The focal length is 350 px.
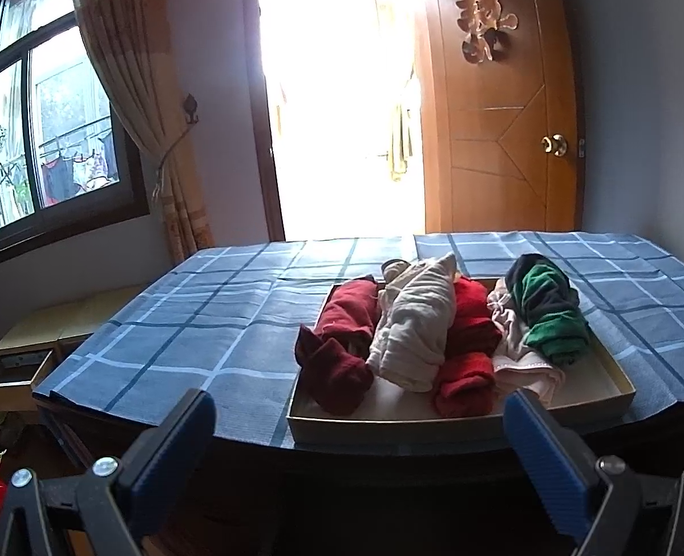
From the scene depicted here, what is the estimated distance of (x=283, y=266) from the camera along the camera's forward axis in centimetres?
67.3

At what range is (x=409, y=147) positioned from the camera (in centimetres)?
280.0

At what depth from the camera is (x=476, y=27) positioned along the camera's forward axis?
96.8 centimetres

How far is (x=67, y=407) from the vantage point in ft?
1.03

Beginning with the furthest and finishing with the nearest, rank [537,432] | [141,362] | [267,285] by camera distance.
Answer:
[267,285] > [141,362] > [537,432]

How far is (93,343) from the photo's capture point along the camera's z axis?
1.467ft

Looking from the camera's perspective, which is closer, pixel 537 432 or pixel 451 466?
pixel 537 432

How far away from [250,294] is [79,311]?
1215 millimetres

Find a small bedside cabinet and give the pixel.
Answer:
(26, 354)

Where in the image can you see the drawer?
(14,385)

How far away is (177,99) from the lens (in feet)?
3.77

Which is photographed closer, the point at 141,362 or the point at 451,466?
the point at 451,466

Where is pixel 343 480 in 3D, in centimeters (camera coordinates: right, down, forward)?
(-0.1, 17.7, 27.1)

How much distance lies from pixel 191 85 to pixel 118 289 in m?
0.95

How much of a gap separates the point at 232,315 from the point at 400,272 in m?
0.25

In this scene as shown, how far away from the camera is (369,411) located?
0.30 meters

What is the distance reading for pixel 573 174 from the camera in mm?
814

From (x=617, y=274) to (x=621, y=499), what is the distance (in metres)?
0.62

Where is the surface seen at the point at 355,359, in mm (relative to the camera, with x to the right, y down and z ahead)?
(12, 71, 302)
